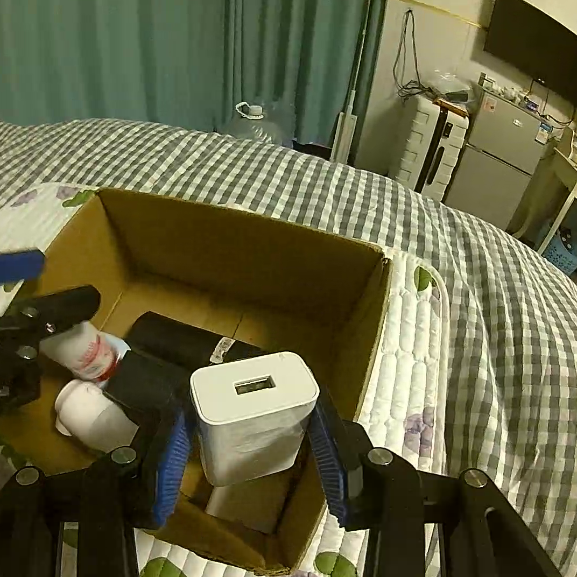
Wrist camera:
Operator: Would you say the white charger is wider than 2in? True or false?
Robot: false
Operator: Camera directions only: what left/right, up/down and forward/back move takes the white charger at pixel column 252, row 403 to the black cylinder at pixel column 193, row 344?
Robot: left 1.8in, up 0.0in and forward 6.1in
